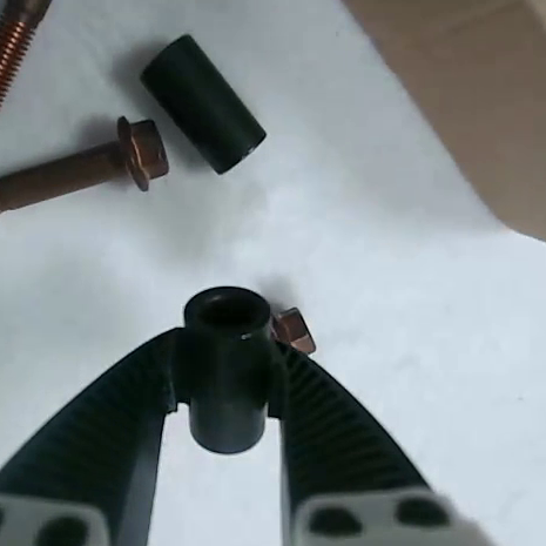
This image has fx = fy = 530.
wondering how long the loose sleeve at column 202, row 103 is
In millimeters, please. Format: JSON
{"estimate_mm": 33}
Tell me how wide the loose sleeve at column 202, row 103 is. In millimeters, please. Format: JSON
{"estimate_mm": 16}
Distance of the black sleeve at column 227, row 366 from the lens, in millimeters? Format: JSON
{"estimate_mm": 112}
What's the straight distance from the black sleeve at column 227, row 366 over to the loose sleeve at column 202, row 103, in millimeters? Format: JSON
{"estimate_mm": 67}
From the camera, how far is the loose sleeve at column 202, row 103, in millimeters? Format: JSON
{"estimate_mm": 134}
